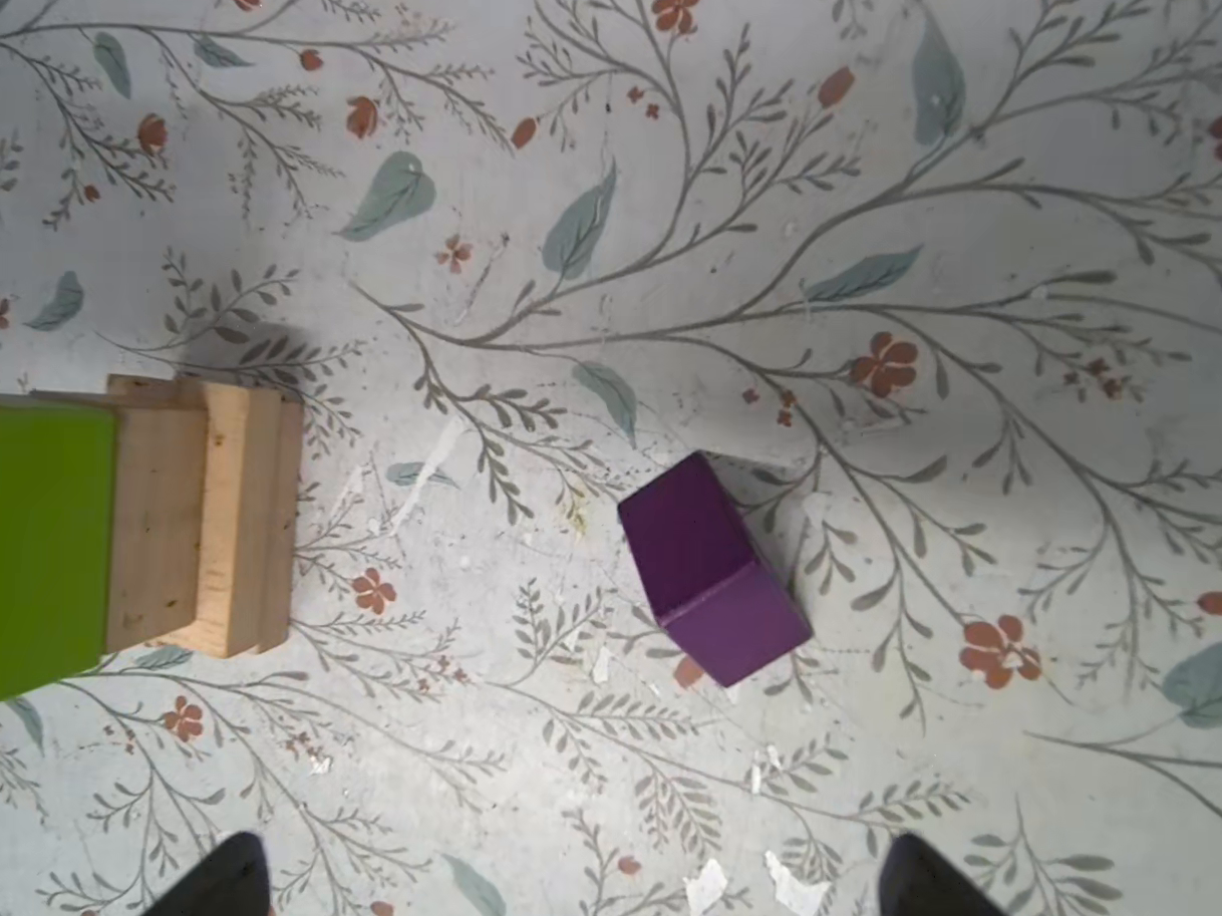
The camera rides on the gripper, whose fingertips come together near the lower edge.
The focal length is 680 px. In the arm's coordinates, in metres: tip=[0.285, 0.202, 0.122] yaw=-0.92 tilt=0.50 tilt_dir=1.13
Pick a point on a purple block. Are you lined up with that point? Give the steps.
Purple block: pixel (720, 607)
Going straight down, the gripper lands at: (658, 660)
Error right in the image ~ 0.019 m
Error up in the image ~ 0.021 m
Image right, in the arm's axes = (cos(yaw), sin(yaw)) = (cos(-0.92), sin(-0.92)) = (0.606, -0.796)
Image up, in the arm's axes = (-sin(yaw), cos(yaw)) = (0.796, 0.606)
Move = error right * image right + error up * image up = 0.019 * (0.606, -0.796) + 0.021 * (0.796, 0.606) = (0.028, -0.002) m
New position = tip + move = (0.285, 0.202) + (0.028, -0.002) = (0.313, 0.200) m
Length of the move = sqrt(0.028**2 + (-0.002)**2) = 0.028 m
Lined up (within 0.02 m)? 0.028 >= 0.02, so no
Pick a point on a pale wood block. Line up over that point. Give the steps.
Pale wood block: pixel (159, 431)
Going straight down, the gripper lands at: (658, 660)
Error right in the image ~ -0.123 m
Error up in the image ~ 0.063 m
Image right, in the arm's axes = (cos(yaw), sin(yaw)) = (cos(-0.92), sin(-0.92)) = (0.606, -0.796)
Image up, in the arm's axes = (-sin(yaw), cos(yaw)) = (0.796, 0.606)
Move = error right * image right + error up * image up = -0.123 * (0.606, -0.796) + 0.063 * (0.796, 0.606) = (-0.024, 0.136) m
New position = tip + move = (0.285, 0.202) + (-0.024, 0.136) = (0.261, 0.338) m
Length of the move = sqrt((-0.024)**2 + 0.136**2) = 0.138 m
Already lined up (within 0.02 m)? 0.138 >= 0.02, so no
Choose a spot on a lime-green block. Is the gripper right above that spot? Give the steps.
Lime-green block: pixel (51, 443)
Going straight down, the gripper lands at: (658, 660)
Error right in the image ~ -0.123 m
Error up in the image ~ 0.058 m
Image right, in the arm's axes = (cos(yaw), sin(yaw)) = (cos(-0.92), sin(-0.92)) = (0.606, -0.796)
Image up, in the arm's axes = (-sin(yaw), cos(yaw)) = (0.796, 0.606)
Move = error right * image right + error up * image up = -0.123 * (0.606, -0.796) + 0.058 * (0.796, 0.606) = (-0.028, 0.133) m
New position = tip + move = (0.285, 0.202) + (-0.028, 0.133) = (0.257, 0.335) m
Length of the move = sqrt((-0.028)**2 + 0.133**2) = 0.136 m
Lined up (within 0.02 m)? 0.136 >= 0.02, so no
